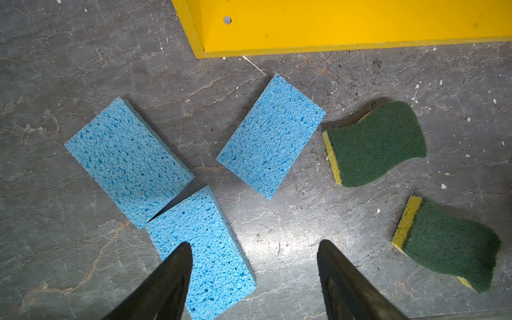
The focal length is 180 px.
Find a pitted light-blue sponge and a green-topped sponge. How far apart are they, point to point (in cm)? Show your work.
Pitted light-blue sponge: at (116, 147), depth ≈ 19.6 cm
Green-topped sponge: at (367, 147), depth ≈ 20.9 cm
Offset in the image plane ≈ 28.3 cm
Depth offset = 20.9 − 19.6 = 1.3 cm
Distance = √(offset in the image plane² + depth offset²) = √(28.3² + 1.3²) = 28.3 cm
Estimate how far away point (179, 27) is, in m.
0.225
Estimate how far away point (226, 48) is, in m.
0.216
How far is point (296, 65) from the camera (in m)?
0.234
